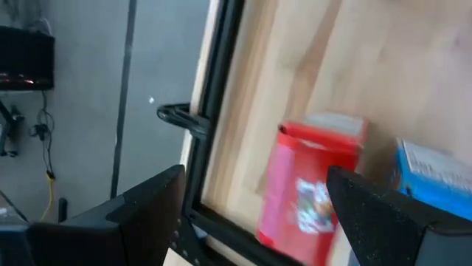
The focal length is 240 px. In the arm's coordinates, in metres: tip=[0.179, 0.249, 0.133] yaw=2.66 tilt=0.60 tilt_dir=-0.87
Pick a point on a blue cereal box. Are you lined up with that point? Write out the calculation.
Blue cereal box: at (431, 176)
Where the gripper would land if lowered vertically: (274, 168)
Offset right in the image ≈ 0.068 m
Offset up in the image ≈ -0.002 m
Image right, in the arm's axes = (cos(yaw), sin(yaw)) = (cos(2.66), sin(2.66)) = (-0.886, 0.463)
Image up, in the arm's axes = (-sin(yaw), cos(yaw)) = (-0.463, -0.886)
Move = offset right × image right + offset up × image up = 0.068 × (-0.886, 0.463) + (-0.002) × (-0.463, -0.886) = (-0.059, 0.033) m
Goal = tip + move = (0.179, 0.249) + (-0.059, 0.033) = (0.120, 0.282) m
Distance to move = √((-0.059)² + 0.033²) = 0.068 m
Lined up (within 0.02 m)? 0.068 ≥ 0.02, so no
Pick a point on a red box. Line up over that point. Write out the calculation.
Red box: at (320, 142)
Where the gripper would land if lowered vertically: (274, 168)
Offset right in the image ≈ 0.022 m
Offset up in the image ≈ 0.014 m
Image right, in the arm's axes = (cos(yaw), sin(yaw)) = (cos(2.66), sin(2.66)) = (-0.886, 0.463)
Image up, in the arm's axes = (-sin(yaw), cos(yaw)) = (-0.463, -0.886)
Move = offset right × image right + offset up × image up = 0.022 × (-0.886, 0.463) + 0.014 × (-0.463, -0.886) = (-0.026, -0.002) m
Goal = tip + move = (0.179, 0.249) + (-0.026, -0.002) = (0.153, 0.247) m
Distance to move = √((-0.026)² + (-0.002)²) = 0.026 m
Lined up before the move (within 0.02 m)? 0.026 ≥ 0.02, so no
